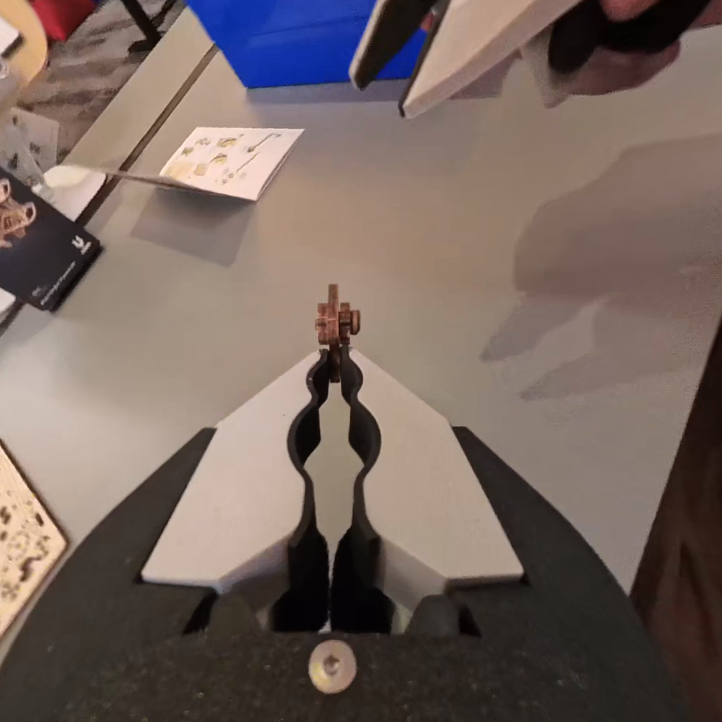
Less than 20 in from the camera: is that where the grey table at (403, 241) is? Yes.
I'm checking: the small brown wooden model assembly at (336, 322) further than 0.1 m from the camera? Yes.
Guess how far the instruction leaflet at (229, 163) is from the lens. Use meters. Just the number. 0.40
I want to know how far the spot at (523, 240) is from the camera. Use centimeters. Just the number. 26
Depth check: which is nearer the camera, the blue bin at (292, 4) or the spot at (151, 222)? blue bin at (292, 4)
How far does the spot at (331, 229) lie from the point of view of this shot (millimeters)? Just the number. 317
